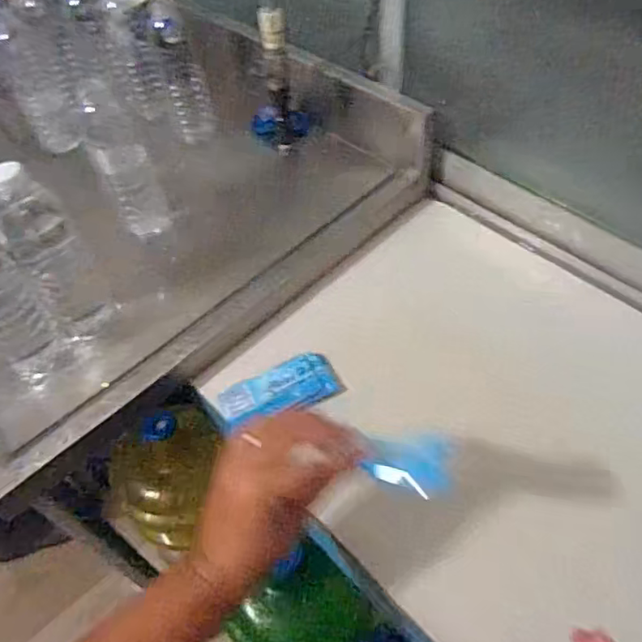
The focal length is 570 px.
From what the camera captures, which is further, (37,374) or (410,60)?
(410,60)

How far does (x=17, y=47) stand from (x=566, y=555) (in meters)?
0.92

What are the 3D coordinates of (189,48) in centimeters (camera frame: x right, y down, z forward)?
(-19.2, -39.9, 78.7)

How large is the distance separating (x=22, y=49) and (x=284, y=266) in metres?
0.51

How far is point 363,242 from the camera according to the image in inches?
29.38

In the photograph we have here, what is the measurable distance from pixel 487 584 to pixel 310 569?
0.36 m

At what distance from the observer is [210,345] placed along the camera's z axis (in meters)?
0.64

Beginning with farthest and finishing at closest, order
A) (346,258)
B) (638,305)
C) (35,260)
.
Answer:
1. (346,258)
2. (638,305)
3. (35,260)

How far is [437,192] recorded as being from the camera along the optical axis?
76.8 centimetres

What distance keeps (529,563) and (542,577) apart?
1.5 centimetres

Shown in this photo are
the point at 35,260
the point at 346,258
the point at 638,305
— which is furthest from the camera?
the point at 346,258

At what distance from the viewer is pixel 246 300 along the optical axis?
0.67 meters

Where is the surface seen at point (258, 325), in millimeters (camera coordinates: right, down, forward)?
(-74, 1, 681)

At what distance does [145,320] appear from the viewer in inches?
26.86

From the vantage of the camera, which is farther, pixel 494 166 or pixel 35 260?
pixel 494 166

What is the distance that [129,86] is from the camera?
0.84 m

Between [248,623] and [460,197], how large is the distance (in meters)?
0.71

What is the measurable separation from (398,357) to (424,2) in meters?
0.60

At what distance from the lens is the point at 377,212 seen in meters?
0.74

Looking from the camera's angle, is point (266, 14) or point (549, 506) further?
point (266, 14)

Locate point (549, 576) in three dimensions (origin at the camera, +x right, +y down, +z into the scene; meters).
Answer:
(0.209, 0.230, 0.554)

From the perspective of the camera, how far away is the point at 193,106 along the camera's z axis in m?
0.81

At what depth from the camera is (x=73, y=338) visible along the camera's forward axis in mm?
632
